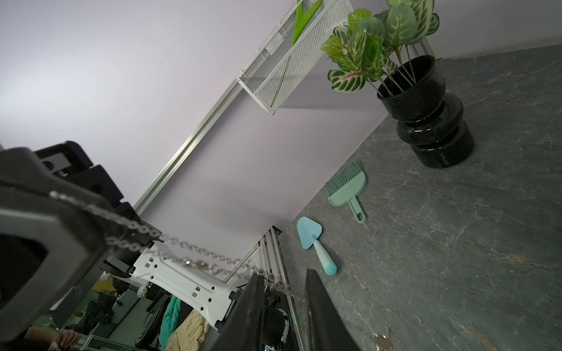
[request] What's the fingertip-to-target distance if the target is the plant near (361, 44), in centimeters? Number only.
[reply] 33.2
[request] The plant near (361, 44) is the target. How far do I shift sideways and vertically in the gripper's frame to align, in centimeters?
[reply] 11.9 right, then 11.4 up
